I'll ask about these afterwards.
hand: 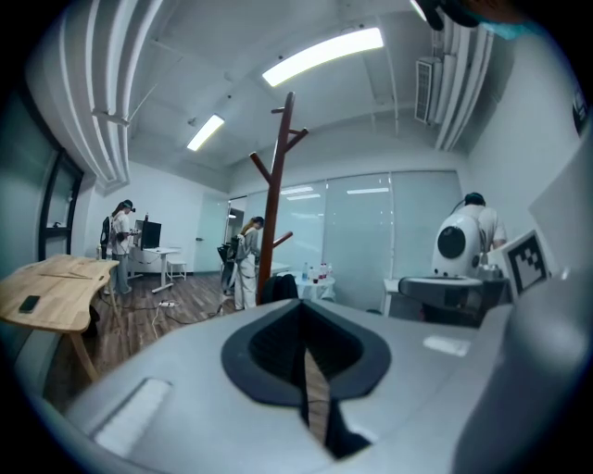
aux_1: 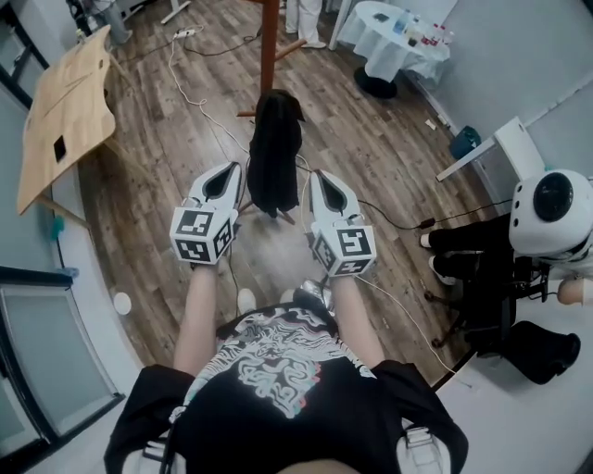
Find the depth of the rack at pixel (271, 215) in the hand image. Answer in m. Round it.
0.4 metres.
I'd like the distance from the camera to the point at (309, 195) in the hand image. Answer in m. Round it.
Approximately 2.8 metres.
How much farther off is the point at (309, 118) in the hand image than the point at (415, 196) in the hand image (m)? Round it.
0.5 metres more distance.
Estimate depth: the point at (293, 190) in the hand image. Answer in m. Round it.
Around 3.0 metres.
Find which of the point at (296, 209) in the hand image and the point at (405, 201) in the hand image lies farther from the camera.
The point at (296, 209) in the hand image is more distant.
